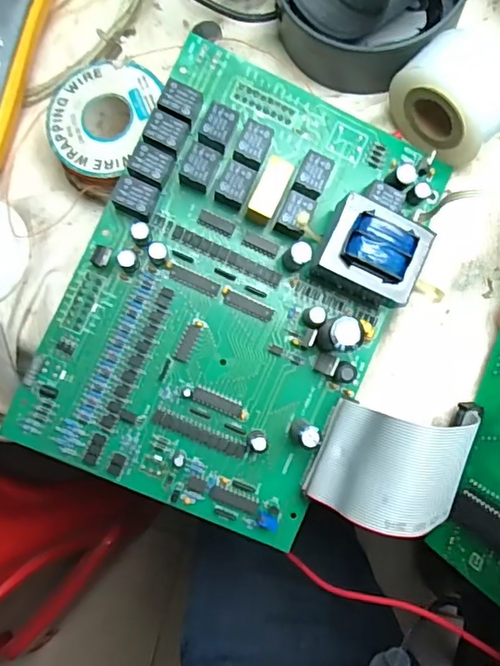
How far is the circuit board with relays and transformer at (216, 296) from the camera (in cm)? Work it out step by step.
Endpoints: (314, 97), (141, 494)
Actual size ~ 21.5 cm
Apparent size = sqrt((314 - 141)**2 + (494 - 97)**2) = 433 px
Focal length ~ 540 px
Distance = focal length * actual size / apparent size = 540 * 21.5 / 433 = 26.8 cm
